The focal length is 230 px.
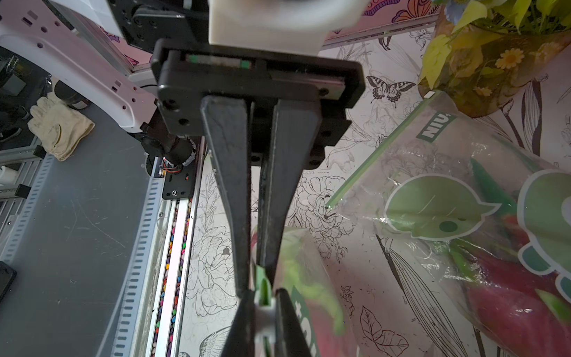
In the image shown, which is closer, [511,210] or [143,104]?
[511,210]

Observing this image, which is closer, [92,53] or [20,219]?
[92,53]

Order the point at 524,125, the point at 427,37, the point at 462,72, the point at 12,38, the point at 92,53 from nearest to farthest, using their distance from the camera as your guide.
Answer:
the point at 12,38 < the point at 92,53 < the point at 462,72 < the point at 524,125 < the point at 427,37

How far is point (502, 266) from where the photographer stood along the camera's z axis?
0.929 feet

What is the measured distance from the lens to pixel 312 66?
0.373 ft

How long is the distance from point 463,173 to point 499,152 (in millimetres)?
55

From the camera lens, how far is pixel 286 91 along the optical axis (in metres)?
0.103

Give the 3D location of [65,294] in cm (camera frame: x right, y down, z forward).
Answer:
(-45.3, 22.2, 44.9)

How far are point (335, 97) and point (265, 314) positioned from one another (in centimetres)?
10.2

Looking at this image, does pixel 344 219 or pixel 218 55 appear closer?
pixel 218 55

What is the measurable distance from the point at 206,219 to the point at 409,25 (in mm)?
610

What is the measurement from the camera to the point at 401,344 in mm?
345

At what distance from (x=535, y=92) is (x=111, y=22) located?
623mm

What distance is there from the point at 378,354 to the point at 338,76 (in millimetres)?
367

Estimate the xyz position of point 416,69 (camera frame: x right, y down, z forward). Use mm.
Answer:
(263, -207, 497)

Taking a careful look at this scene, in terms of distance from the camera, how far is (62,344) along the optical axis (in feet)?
1.360

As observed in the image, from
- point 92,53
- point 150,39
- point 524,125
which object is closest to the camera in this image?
point 150,39

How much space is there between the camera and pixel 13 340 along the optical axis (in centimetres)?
43.2

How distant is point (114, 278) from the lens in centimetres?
44.4

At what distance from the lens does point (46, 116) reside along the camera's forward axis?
0.623m

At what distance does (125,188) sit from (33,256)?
0.255 meters

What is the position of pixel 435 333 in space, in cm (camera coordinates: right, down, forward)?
(19.8, 19.3, 34.4)

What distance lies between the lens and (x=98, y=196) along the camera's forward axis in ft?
1.713
